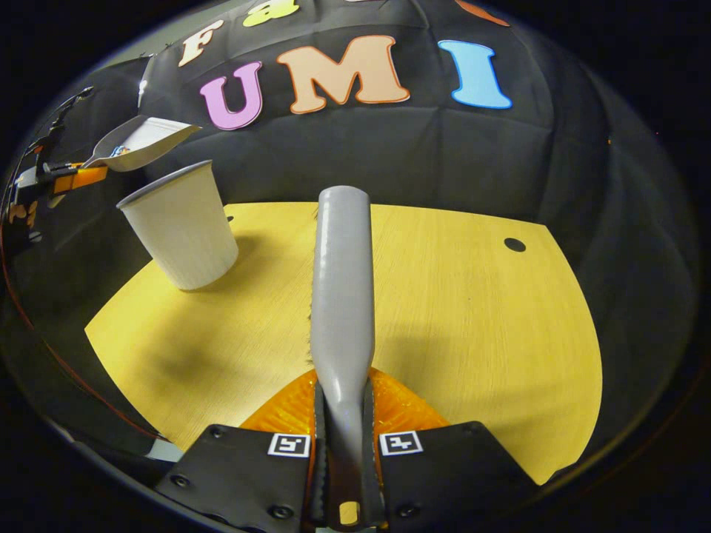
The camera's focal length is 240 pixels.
Can you tell how far the surface at (498, 377) is from the camera?
~204 millimetres
Can you tell how far the bin at pixel (184, 225) is from the camera?
~291 millimetres
Can you tell how far the small grey broom at pixel (343, 281) is from the camera?
~125 millimetres
Can you tell how far the surface at (514, 369) is from the camera?
~208 millimetres
